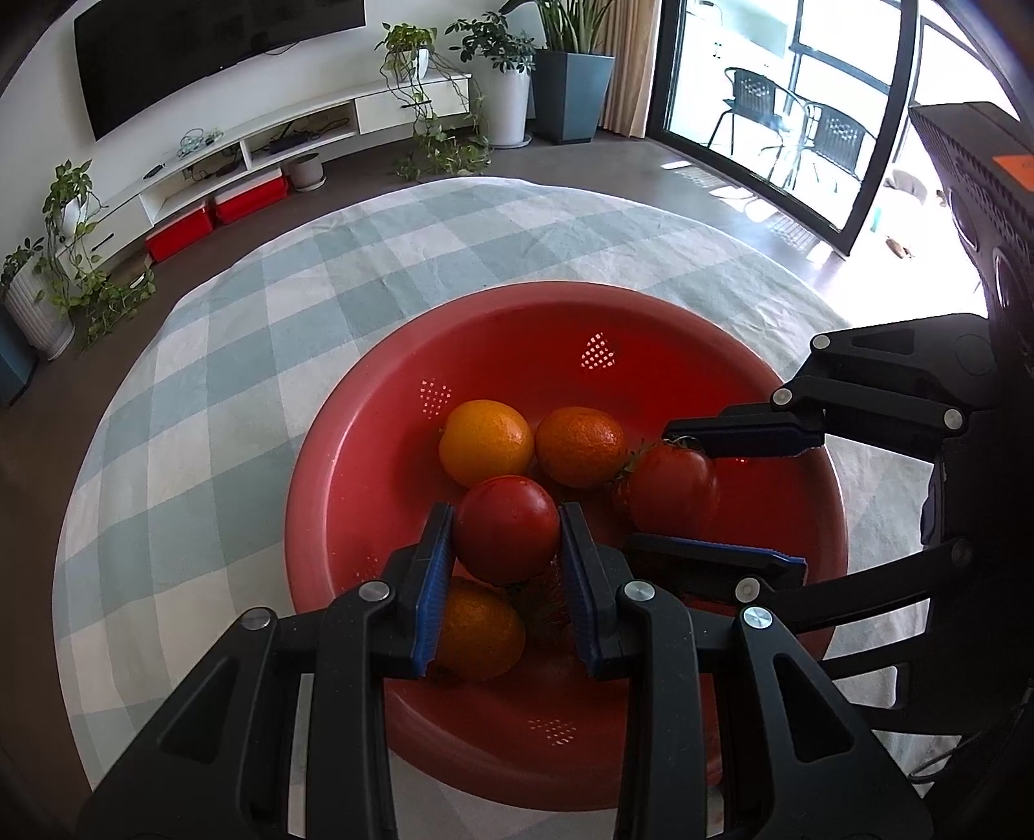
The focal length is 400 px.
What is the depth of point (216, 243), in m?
1.262
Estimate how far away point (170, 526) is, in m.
0.153
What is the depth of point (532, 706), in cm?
10.4
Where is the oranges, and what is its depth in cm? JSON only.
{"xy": [486, 441], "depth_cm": 15.3}
